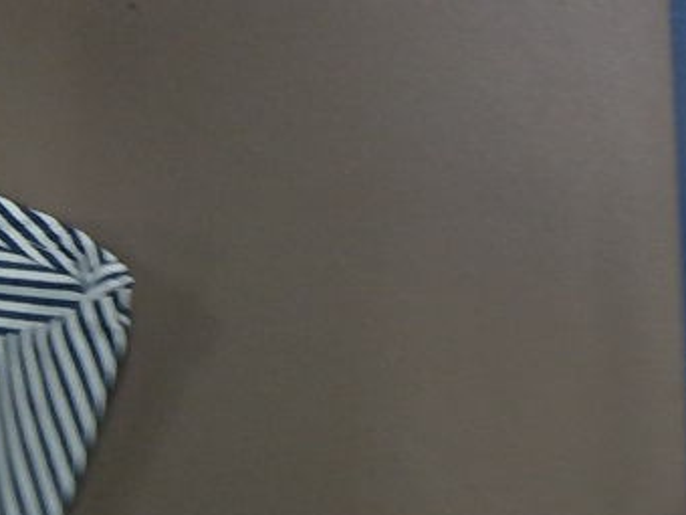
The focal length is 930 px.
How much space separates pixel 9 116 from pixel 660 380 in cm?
26.2

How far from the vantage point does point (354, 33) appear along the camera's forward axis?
0.361 meters

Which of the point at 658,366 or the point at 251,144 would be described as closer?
the point at 658,366

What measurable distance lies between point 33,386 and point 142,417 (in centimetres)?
4.1

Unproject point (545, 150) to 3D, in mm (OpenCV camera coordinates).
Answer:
(76, -40, 343)

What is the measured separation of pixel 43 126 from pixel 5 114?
0.016 meters

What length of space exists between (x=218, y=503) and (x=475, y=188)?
142 mm

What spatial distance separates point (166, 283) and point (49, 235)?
4.6 centimetres

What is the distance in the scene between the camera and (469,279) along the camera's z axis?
33.8 centimetres

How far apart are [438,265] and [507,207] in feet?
0.110

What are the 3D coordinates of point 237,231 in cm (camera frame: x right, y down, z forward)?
(-3.9, -1.0, 35.2)

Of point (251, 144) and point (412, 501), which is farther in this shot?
point (251, 144)

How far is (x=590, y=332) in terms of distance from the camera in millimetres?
329

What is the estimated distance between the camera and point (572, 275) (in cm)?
33.4

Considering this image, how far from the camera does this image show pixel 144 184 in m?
0.360

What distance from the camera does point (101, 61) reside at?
1.216ft

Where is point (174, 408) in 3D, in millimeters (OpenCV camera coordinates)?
(-58, 53, 344)

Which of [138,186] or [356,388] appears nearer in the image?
[356,388]

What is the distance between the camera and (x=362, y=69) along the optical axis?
0.358 m

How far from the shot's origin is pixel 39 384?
0.351m

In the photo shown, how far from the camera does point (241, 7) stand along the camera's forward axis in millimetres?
368
